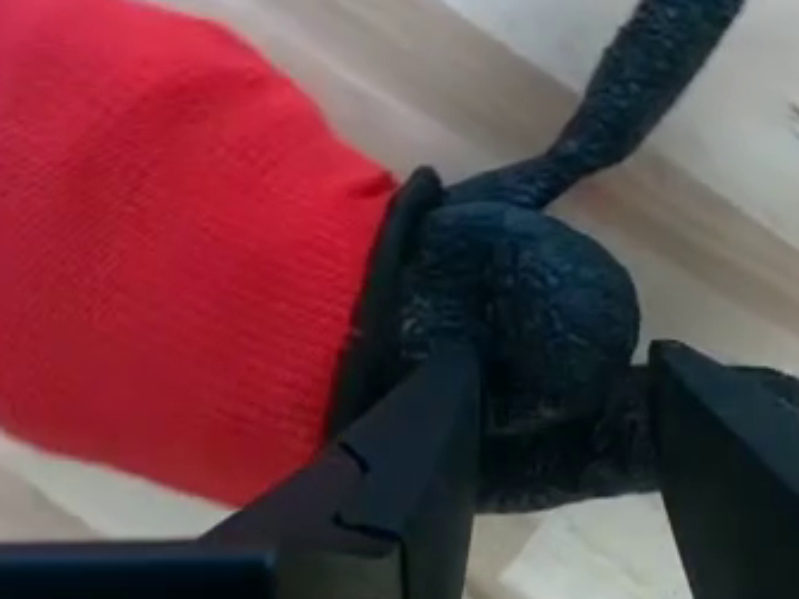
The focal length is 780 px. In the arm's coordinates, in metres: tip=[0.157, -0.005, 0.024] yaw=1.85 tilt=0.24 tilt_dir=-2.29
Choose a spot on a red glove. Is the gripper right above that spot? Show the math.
Red glove: pixel (70, 217)
Going straight down, the gripper lands at: (579, 382)
Offset right in the image: about -0.070 m
Offset up in the image: about 0.023 m
Image right, in the arm's axes = (cos(yaw), sin(yaw)) = (cos(1.85), sin(1.85)) = (-0.276, 0.961)
Image up, in the arm's axes = (-sin(yaw), cos(yaw)) = (-0.961, -0.276)
Move = offset right * image right + offset up * image up = -0.070 * (-0.276, 0.961) + 0.023 * (-0.961, -0.276) = (-0.003, -0.074) m
Target = tip + move = (0.157, -0.005) + (-0.003, -0.074) = (0.154, -0.079) m
Distance to move = sqrt((-0.003)^2 + (-0.074)^2) = 0.074 m
Lined up (within 0.02 m)? 0.074 >= 0.02, so no
